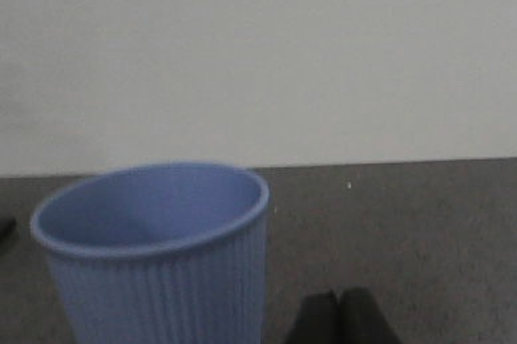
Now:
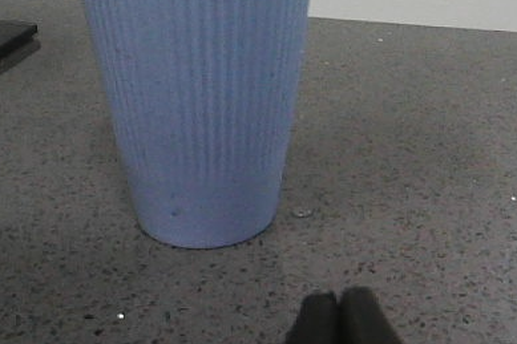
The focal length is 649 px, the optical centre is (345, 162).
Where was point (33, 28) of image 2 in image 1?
[12, 222]
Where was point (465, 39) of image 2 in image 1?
[430, 173]
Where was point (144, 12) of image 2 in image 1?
[107, 286]
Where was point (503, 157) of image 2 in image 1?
[475, 316]
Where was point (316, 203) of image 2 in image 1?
out of view
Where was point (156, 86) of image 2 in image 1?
out of view
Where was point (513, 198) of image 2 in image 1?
out of view
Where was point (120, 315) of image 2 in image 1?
out of view
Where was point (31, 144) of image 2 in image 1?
out of view
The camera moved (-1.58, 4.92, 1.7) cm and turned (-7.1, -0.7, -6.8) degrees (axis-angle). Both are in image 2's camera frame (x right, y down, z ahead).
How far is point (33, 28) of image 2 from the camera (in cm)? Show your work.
Same point in image 1: (12, 222)
Lens distortion: small
Without the rotation = (12, 222) rotated by (7.1, 0.7, 6.8) degrees = (22, 102)
Parallax in y = 102 - 28 = 74 px
Pixels from centre = 102 - 162 = -60 px
Depth = (focal length * move down - pixels from centre * move ahead) / parallax = (649 * 4.92 - (-60) * 1.7) / 74 = (3193.08 - (-102)) / 74 = 3295.08 / 74 = 44.5 cm
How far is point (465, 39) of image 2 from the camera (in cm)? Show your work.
Same point in image 1: (430, 173)
Lens distortion: small
Without the rotation = (430, 173) rotated by (7.1, 0.7, 6.8) degrees = (441, 103)
Parallax in y = 103 - 39 = 64 px
Pixels from centre = 103 - 162 = -59 px
Depth = (focal length * move down - pixels from centre * move ahead) / parallax = (649 * 4.92 - (-59) * 1.7) / 64 = (3193.08 - (-100.3)) / 64 = 3293.38 / 64 = 51.5 cm
